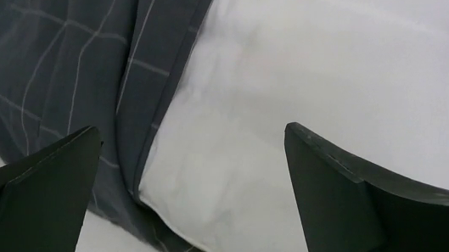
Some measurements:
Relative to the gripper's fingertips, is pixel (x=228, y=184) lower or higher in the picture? lower
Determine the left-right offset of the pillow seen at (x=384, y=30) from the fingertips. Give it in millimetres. right by 139
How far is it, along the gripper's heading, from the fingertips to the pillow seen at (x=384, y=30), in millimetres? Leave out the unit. 109
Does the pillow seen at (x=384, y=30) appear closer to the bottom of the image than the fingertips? no
